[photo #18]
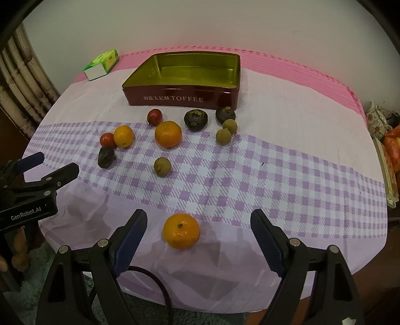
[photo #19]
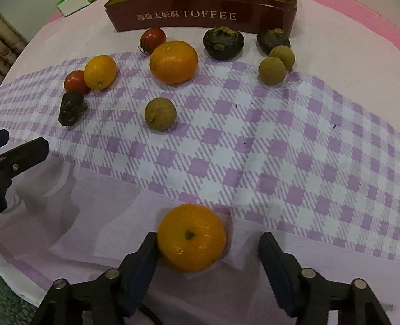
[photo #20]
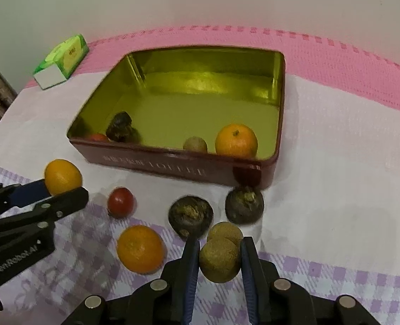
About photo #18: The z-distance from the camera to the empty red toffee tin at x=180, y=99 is 0.262 m.
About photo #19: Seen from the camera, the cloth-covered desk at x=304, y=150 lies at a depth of 0.130 m.
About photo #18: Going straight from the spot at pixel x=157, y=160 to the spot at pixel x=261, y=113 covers 0.206 m.
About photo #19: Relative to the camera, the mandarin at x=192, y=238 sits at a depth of 0.093 m.
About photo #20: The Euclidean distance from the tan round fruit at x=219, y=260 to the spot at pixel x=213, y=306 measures 0.087 m.
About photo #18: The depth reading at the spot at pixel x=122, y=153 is 0.241 m.
